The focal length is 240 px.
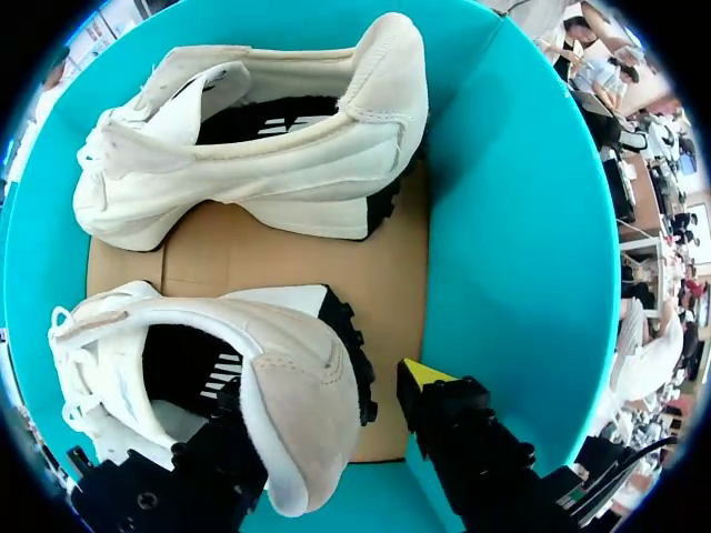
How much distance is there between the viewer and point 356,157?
0.083 meters

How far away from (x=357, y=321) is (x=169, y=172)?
141 mm

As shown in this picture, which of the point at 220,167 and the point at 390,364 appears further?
the point at 390,364

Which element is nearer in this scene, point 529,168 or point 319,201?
point 529,168

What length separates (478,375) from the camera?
3.62 inches

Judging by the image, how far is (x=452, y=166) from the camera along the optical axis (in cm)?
13.2

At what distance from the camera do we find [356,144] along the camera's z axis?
7.5 centimetres

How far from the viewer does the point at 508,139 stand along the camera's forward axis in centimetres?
7.6

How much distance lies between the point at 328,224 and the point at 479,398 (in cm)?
12.2

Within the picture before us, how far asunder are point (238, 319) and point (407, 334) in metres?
0.122

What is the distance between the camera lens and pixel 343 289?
0.159 meters

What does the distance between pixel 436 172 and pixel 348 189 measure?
3.65 inches

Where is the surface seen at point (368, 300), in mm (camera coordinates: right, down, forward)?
(10, 20, 161)

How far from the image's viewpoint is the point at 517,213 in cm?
7.7

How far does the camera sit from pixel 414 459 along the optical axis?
13.4 centimetres

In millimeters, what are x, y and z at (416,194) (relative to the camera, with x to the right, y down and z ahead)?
(48, -59, 170)

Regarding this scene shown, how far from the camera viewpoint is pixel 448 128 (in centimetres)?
13.2

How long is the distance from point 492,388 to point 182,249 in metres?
0.217

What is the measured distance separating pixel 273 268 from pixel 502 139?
157 mm

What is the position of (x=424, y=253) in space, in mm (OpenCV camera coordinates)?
(52, -13, 168)

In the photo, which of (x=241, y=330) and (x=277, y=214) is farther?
(x=277, y=214)

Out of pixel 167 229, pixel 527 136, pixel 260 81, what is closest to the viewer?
pixel 527 136

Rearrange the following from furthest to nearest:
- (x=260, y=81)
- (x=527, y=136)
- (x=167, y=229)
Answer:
(x=167, y=229) → (x=260, y=81) → (x=527, y=136)
